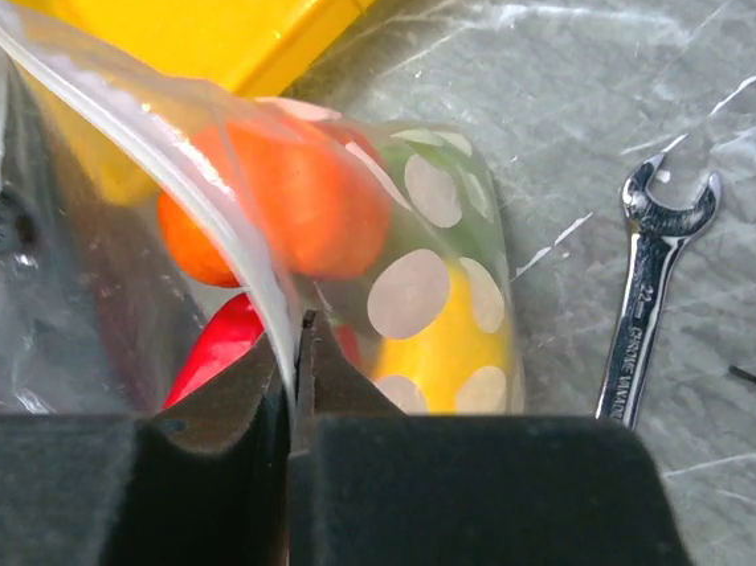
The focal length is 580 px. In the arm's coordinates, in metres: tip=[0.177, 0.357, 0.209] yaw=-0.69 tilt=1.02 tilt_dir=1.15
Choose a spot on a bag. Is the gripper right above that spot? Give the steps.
Bag: at (203, 196)
Where the gripper would land: (451, 309)
Gap right in the picture ≈ -0.003 m
Gap up in the picture ≈ 0.026 m
Picture right, in the arm's axes = (cos(yaw), sin(yaw)) = (cos(-0.69), sin(-0.69)) = (0.771, -0.637)
Picture up, in the arm's axes = (-sin(yaw), cos(yaw)) = (0.637, 0.771)
Move = gap right · picture right + gap up · picture up = -0.003 · (0.771, -0.637) + 0.026 · (0.637, 0.771) = (0.014, 0.022) m
Goal = tip + move = (0.177, 0.357) + (0.014, 0.022) = (0.191, 0.379) m
Length of the move = √(0.014² + 0.022²) = 0.026 m
Lined up (within 0.02 m)? 0.026 ≥ 0.02, so no
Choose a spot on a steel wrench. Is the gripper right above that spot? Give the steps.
Steel wrench: at (666, 229)
Where the gripper would land: (451, 309)
Gap right in the picture ≈ 0.107 m
Gap up in the picture ≈ 0.039 m
Picture right, in the arm's axes = (cos(yaw), sin(yaw)) = (cos(-0.69), sin(-0.69)) = (0.771, -0.637)
Picture up, in the arm's axes = (-sin(yaw), cos(yaw)) = (0.637, 0.771)
Move = gap right · picture right + gap up · picture up = 0.107 · (0.771, -0.637) + 0.039 · (0.637, 0.771) = (0.107, -0.038) m
Goal = tip + move = (0.177, 0.357) + (0.107, -0.038) = (0.284, 0.319) m
Length of the move = √(0.107² + (-0.038)²) = 0.114 m
Lined up (within 0.02 m)? 0.114 ≥ 0.02, so no
